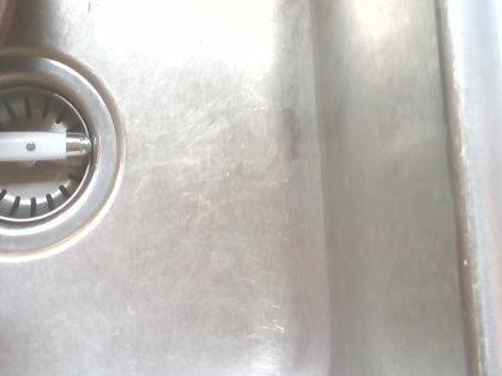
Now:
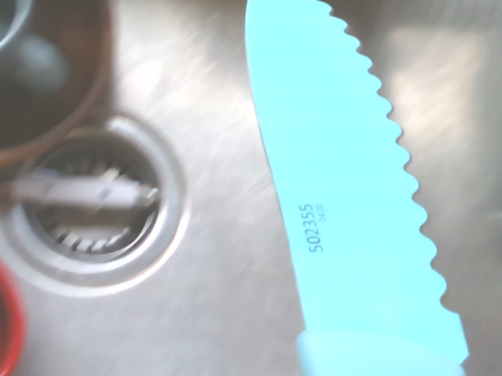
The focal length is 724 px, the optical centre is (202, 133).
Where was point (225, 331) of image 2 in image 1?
[174, 290]
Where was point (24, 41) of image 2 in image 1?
out of view
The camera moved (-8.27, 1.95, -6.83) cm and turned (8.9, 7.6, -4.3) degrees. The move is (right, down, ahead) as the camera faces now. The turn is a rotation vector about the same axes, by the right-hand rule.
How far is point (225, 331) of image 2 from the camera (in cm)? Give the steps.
Same point in image 1: (174, 290)
Lens distortion: small
With the camera's turn undone = (174, 290) rotated by (-8.9, -7.6, 4.3) degrees = (56, 410)
Parallax in x = 56 - 225 = -169 px
Pixels from centre = 56 - 202 = -146 px
Depth = (focal length * move right - pixels from centre * move ahead) / parallax = (724 * (-8.27) - (-146) * (-6.83)) / (-169) = (-5987.48 - 997.18) / (-169) = -6984.66 / (-169) = 41.3 cm
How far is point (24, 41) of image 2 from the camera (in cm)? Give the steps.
Same point in image 1: out of view, so can't triangulate
Depth by eye: about 37.3 cm
